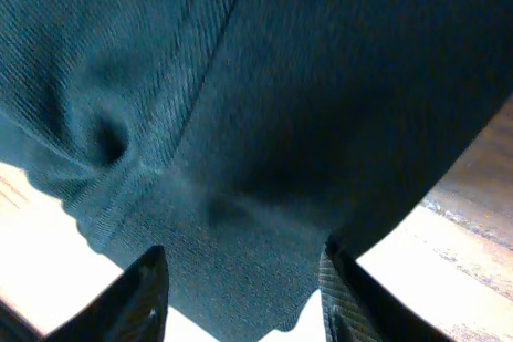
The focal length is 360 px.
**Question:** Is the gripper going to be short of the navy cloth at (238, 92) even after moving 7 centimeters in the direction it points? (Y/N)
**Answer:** N

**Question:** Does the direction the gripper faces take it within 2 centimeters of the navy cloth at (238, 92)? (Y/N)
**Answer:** N

